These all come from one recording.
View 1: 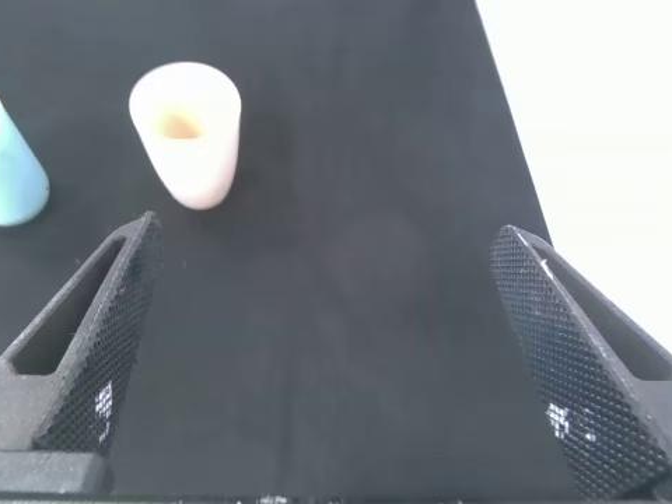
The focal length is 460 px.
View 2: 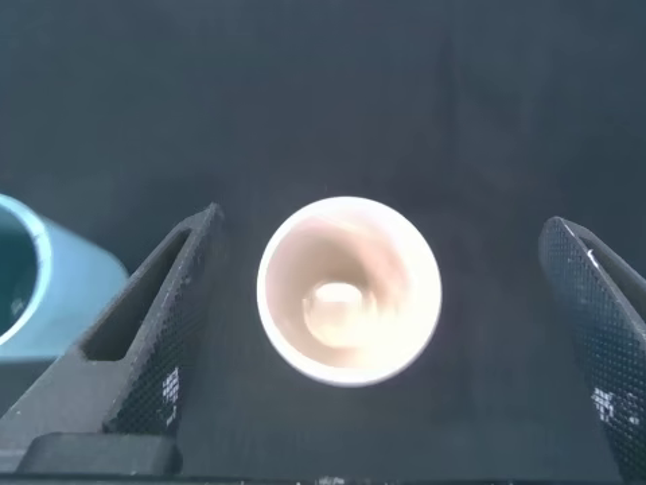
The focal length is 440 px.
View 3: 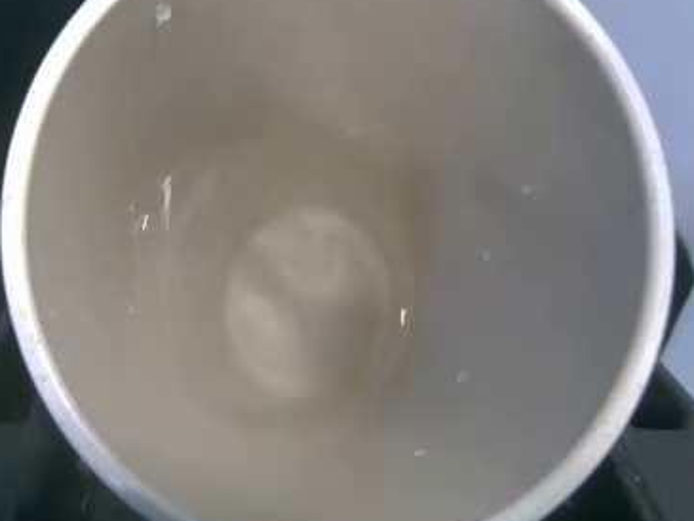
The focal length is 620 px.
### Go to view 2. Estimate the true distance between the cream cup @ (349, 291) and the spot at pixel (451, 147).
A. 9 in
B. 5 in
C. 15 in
B. 5 in

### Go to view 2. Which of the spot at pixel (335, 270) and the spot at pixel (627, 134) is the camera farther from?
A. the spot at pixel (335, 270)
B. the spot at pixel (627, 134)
B. the spot at pixel (627, 134)

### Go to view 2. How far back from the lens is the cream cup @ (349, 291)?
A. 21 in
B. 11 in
B. 11 in

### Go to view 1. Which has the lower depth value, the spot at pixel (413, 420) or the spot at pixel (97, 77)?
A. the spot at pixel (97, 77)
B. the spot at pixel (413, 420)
B. the spot at pixel (413, 420)

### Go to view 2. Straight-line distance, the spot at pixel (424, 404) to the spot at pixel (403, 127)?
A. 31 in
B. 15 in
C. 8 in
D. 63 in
C. 8 in

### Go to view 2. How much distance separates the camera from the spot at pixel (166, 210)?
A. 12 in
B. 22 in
A. 12 in

